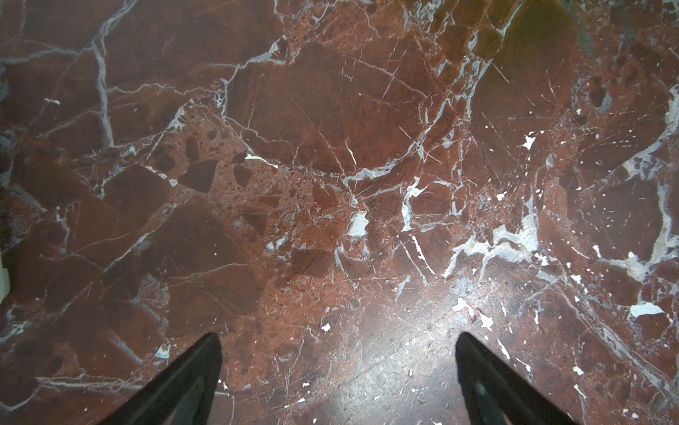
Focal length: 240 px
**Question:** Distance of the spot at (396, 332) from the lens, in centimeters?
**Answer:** Estimated at 18.7 cm.

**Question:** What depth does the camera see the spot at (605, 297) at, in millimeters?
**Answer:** Approximately 194 mm.

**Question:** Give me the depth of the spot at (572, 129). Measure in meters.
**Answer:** 0.202 m.

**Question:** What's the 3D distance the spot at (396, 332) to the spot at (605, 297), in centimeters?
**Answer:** Straight line: 17.5 cm.

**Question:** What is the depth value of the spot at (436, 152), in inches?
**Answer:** The depth is 7.7 in.

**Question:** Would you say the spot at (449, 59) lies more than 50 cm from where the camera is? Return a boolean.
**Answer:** false

